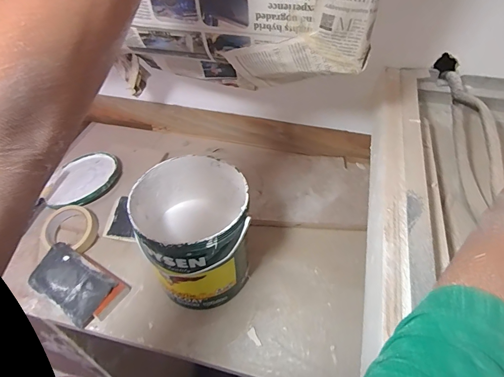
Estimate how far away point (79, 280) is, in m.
0.573
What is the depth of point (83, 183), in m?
0.724
